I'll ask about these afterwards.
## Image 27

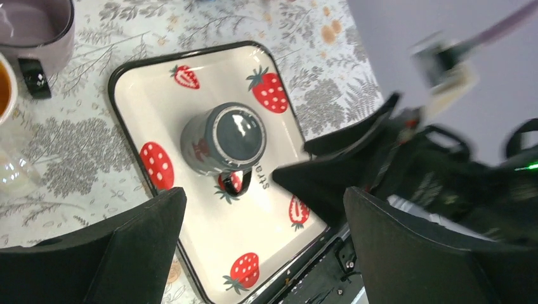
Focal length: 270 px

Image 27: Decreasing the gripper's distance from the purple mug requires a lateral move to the left.
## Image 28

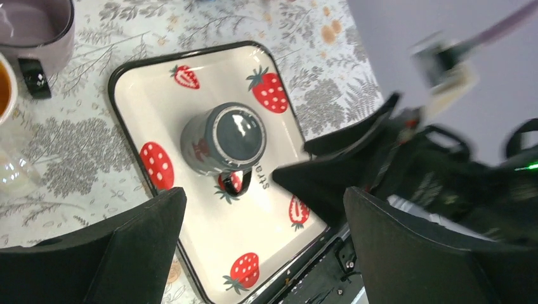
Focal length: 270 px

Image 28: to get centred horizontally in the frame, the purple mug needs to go right.
